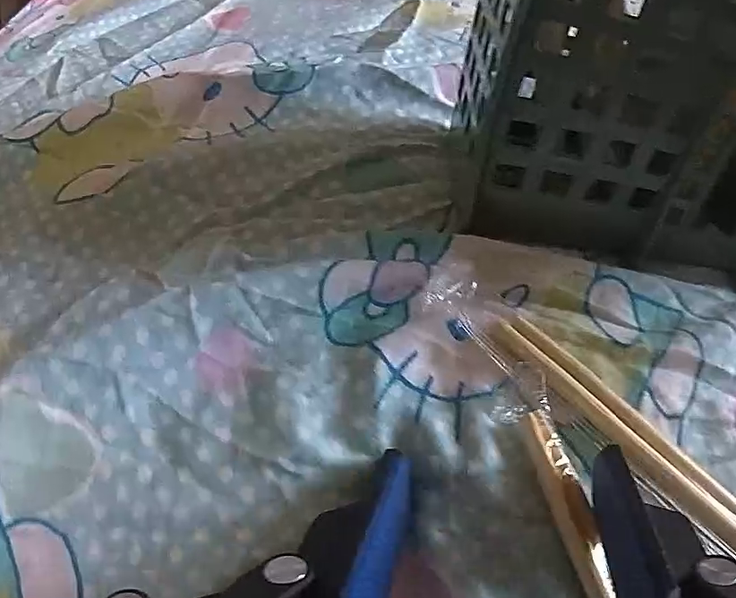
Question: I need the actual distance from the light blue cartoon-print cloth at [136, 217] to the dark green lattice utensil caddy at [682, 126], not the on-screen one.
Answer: 0.157 m.

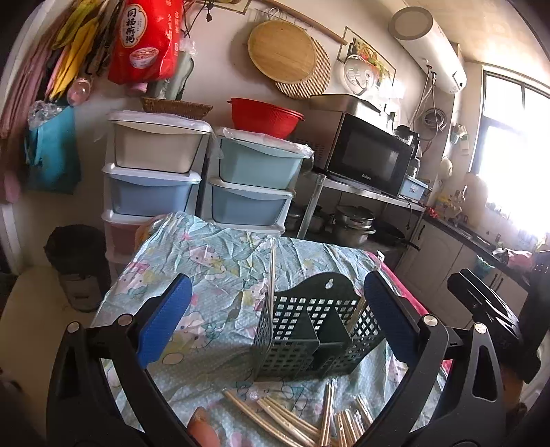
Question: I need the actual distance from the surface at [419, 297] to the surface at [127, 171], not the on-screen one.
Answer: 2.011 m.

